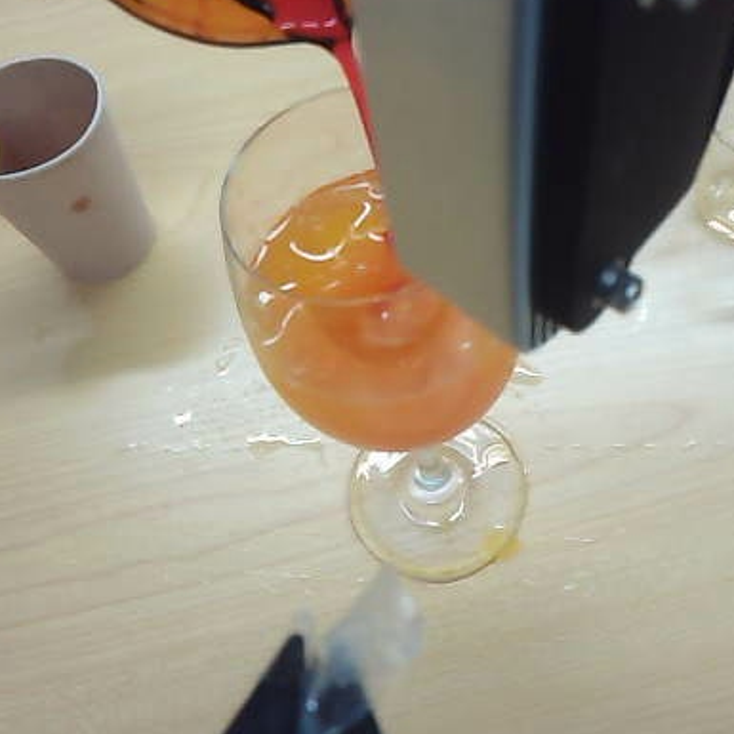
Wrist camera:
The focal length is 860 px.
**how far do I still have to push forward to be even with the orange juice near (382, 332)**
4 inches

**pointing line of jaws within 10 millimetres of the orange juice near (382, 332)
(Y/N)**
N

